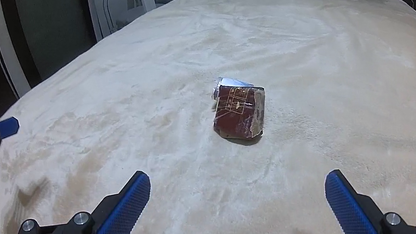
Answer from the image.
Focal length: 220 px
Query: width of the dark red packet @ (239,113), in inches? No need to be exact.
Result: 2 inches
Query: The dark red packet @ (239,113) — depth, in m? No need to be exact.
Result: 0.24 meters
